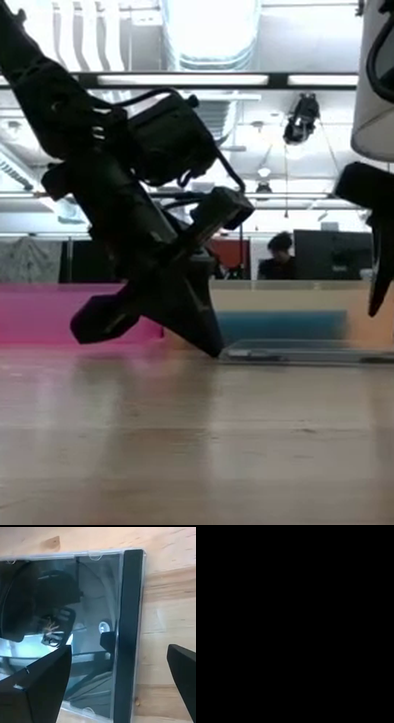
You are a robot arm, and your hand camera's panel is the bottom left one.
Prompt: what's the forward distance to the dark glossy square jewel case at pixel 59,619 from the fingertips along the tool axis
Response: Approximately 42 mm

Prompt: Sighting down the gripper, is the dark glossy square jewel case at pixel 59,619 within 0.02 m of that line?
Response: No

